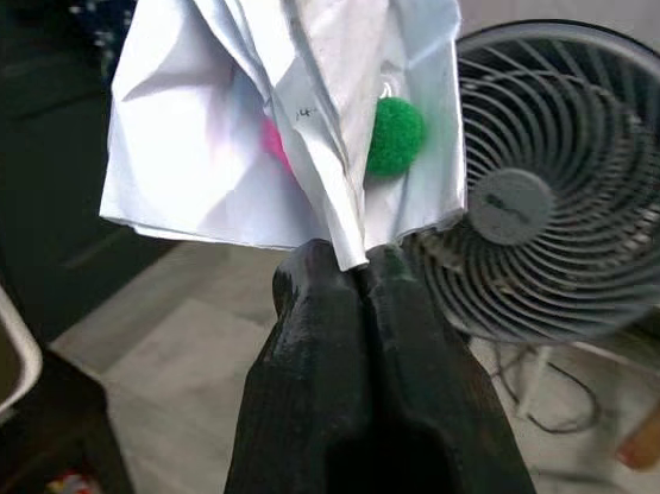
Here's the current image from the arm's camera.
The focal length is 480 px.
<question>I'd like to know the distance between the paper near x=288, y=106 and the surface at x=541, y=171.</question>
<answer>I get 31.8 centimeters.</answer>
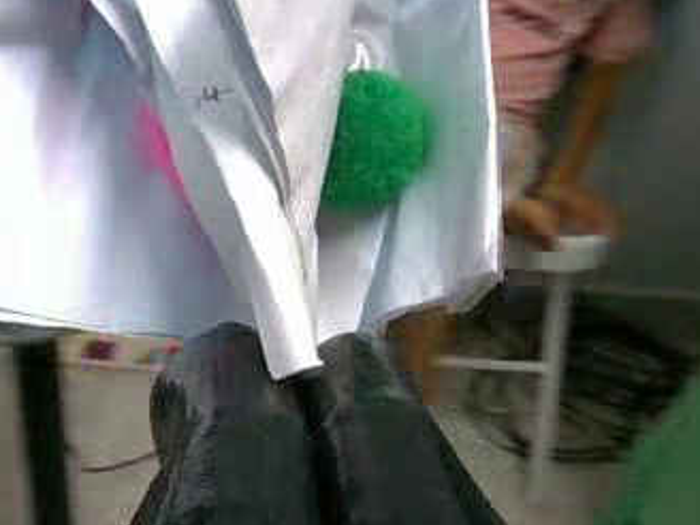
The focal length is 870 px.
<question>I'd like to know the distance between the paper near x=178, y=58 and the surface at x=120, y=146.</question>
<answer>I get 2.1 centimeters.</answer>
